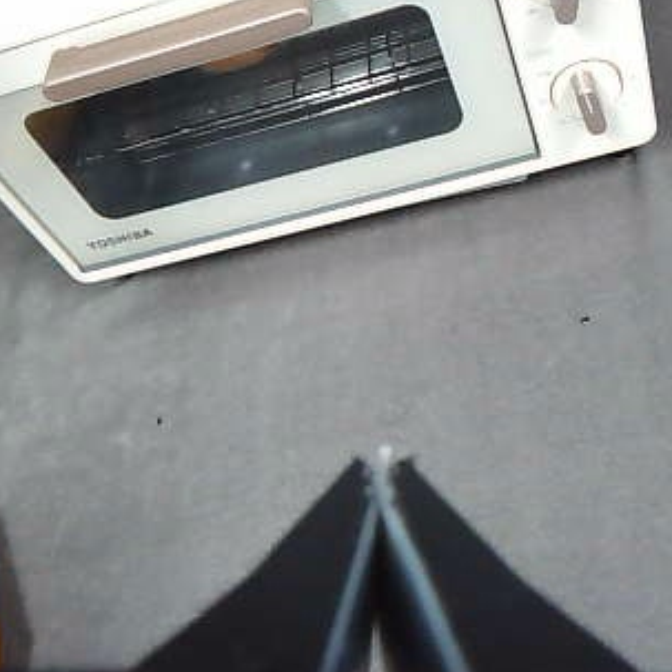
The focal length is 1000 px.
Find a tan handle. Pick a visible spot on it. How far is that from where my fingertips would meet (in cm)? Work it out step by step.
Where the fingertips would meet: pixel (387, 480), depth ≈ 13.4 cm
Tan handle: pixel (229, 29), depth ≈ 45.0 cm
Forward = object depth - fingertip depth = 45.0 - 13.4 = 31.6 cm
Right of the fingertips ≈ -7.1 cm
Down from the fingertips ≈ -14.2 cm
Total distance = sqrt(forward^2 + right^2 + down^2) = sqrt(31.6^2 + (-7.1)^2 + (-14.2)^2) = 35.4 cm
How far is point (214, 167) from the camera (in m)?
0.56
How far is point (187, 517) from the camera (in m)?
0.53
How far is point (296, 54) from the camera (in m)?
0.50
